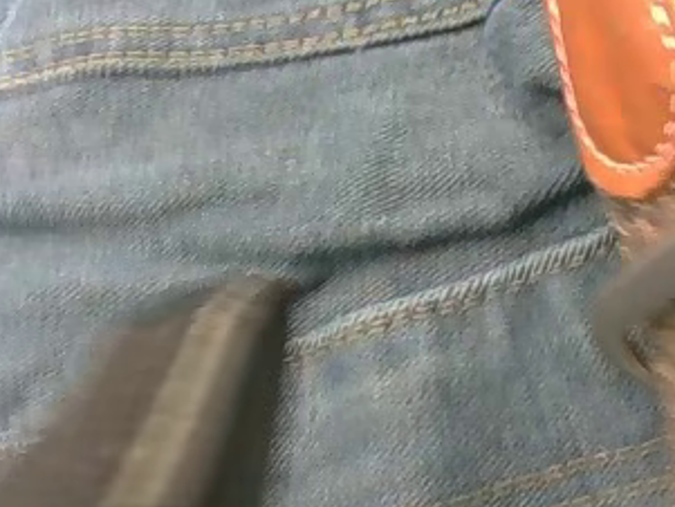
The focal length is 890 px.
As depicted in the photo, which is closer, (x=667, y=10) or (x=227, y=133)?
(x=667, y=10)

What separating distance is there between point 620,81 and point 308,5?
0.287 feet

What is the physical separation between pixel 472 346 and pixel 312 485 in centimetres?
3.7

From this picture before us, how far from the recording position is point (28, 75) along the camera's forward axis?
19.7 centimetres

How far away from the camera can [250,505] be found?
3.03 inches

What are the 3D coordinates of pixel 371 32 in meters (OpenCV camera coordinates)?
(0.007, -0.042, 0.169)

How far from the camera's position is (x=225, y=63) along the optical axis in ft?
0.590

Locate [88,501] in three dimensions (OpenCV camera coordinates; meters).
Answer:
(-0.017, 0.017, 0.063)

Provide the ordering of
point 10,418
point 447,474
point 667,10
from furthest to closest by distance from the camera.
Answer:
1. point 10,418
2. point 447,474
3. point 667,10

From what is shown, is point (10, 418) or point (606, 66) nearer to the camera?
point (606, 66)

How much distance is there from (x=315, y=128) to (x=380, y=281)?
0.105 ft

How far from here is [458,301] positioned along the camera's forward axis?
0.155m

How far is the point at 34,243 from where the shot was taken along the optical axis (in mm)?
189

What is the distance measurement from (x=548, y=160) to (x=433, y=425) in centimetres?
5.0

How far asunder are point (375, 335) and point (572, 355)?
0.036 meters

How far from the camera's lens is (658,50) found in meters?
0.096

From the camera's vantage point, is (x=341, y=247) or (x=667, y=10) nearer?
(x=667, y=10)

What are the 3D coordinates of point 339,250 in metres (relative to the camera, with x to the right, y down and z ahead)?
(0.001, -0.001, 0.164)

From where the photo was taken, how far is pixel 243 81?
0.582ft

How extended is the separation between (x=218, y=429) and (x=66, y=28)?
0.483 feet

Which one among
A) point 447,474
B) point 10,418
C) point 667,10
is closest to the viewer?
point 667,10

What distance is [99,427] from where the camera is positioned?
0.071m

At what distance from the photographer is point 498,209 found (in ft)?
0.494
